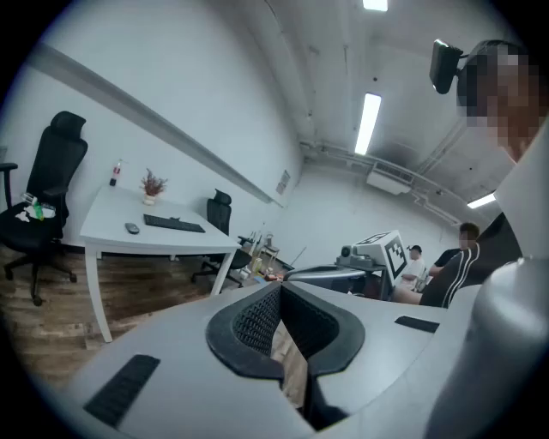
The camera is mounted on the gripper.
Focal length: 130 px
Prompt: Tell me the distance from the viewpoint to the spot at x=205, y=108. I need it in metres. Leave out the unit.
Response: 1.01

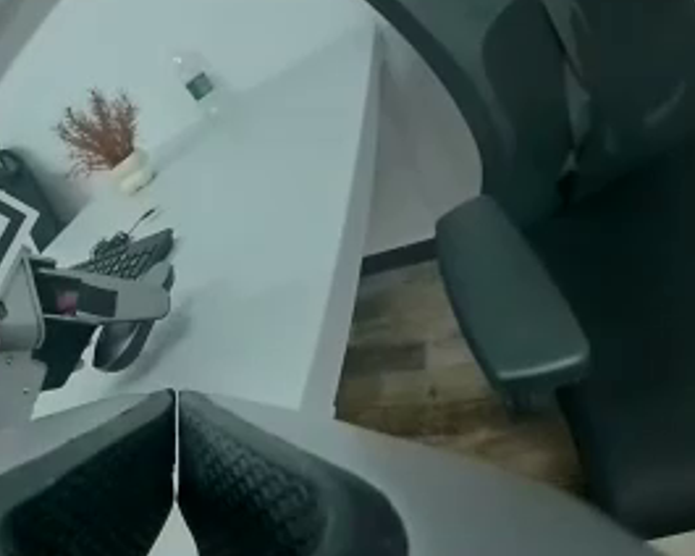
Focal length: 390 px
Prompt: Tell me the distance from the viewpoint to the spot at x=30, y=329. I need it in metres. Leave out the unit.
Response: 0.18

